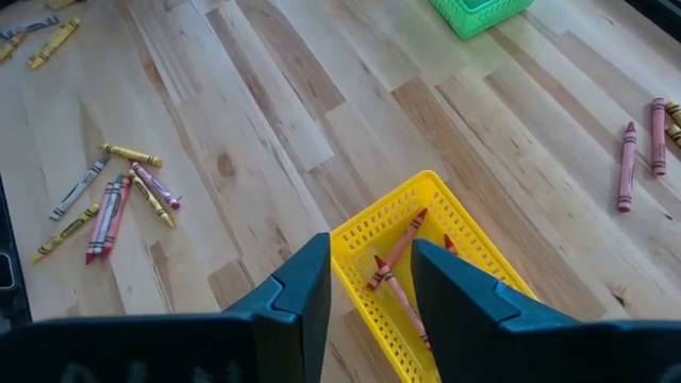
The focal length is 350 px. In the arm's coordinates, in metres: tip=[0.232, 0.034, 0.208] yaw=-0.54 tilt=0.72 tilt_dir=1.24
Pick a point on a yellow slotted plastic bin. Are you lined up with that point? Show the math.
Yellow slotted plastic bin: pixel (365, 237)
Spot straight below the gripper: (401, 290)
Gap right in the picture ≈ -0.031 m
Gap up in the picture ≈ 0.047 m
Picture right, in the arm's axes = (cos(yaw), sin(yaw)) = (cos(-0.54), sin(-0.54)) = (0.858, -0.514)
Picture up, in the arm's axes = (-sin(yaw), cos(yaw)) = (0.514, 0.858)
Move = gap right × picture right + gap up × picture up = -0.031 × (0.858, -0.514) + 0.047 × (0.514, 0.858) = (-0.002, 0.056) m
Target = tip + move = (0.232, 0.034) + (-0.002, 0.056) = (0.230, 0.090) m
Length of the move = √((-0.002)² + 0.056²) = 0.056 m
Lined up (within 0.02 m)? 0.056 ≥ 0.02, so no
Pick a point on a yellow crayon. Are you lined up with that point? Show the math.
Yellow crayon: pixel (55, 240)
Spot straight below the gripper: (401, 290)
Gap right in the picture ≈ -0.375 m
Gap up in the picture ≈ 0.053 m
Picture right, in the arm's axes = (cos(yaw), sin(yaw)) = (cos(-0.54), sin(-0.54)) = (0.858, -0.514)
Picture up, in the arm's axes = (-sin(yaw), cos(yaw)) = (0.514, 0.858)
Move = gap right × picture right + gap up × picture up = -0.375 × (0.858, -0.514) + 0.053 × (0.514, 0.858) = (-0.295, 0.238) m
Target = tip + move = (0.232, 0.034) + (-0.295, 0.238) = (-0.063, 0.272) m
Length of the move = √((-0.295)² + 0.238²) = 0.379 m
Lined up (within 0.02 m)? 0.379 ≥ 0.02, so no
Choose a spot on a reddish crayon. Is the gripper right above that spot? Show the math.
Reddish crayon: pixel (625, 197)
Spot straight below the gripper: (401, 290)
Gap right in the picture ≈ 0.203 m
Gap up in the picture ≈ 0.081 m
Picture right, in the arm's axes = (cos(yaw), sin(yaw)) = (cos(-0.54), sin(-0.54)) = (0.858, -0.514)
Picture up, in the arm's axes = (-sin(yaw), cos(yaw)) = (0.514, 0.858)
Move = gap right × picture right + gap up × picture up = 0.203 × (0.858, -0.514) + 0.081 × (0.514, 0.858) = (0.216, -0.035) m
Target = tip + move = (0.232, 0.034) + (0.216, -0.035) = (0.448, -0.001) m
Length of the move = √(0.216² + (-0.035)²) = 0.219 m
Lined up (within 0.02 m)? 0.219 ≥ 0.02, so no
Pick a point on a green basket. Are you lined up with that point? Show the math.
Green basket: pixel (469, 20)
Spot straight below the gripper: (401, 290)
Gap right in the picture ≈ 0.082 m
Gap up in the picture ≈ 0.262 m
Picture right, in the arm's axes = (cos(yaw), sin(yaw)) = (cos(-0.54), sin(-0.54)) = (0.858, -0.514)
Picture up, in the arm's axes = (-sin(yaw), cos(yaw)) = (0.514, 0.858)
Move = gap right × picture right + gap up × picture up = 0.082 × (0.858, -0.514) + 0.262 × (0.514, 0.858) = (0.205, 0.183) m
Target = tip + move = (0.232, 0.034) + (0.205, 0.183) = (0.437, 0.217) m
Length of the move = √(0.205² + 0.183²) = 0.275 m
Lined up (within 0.02 m)? 0.275 ≥ 0.02, so no
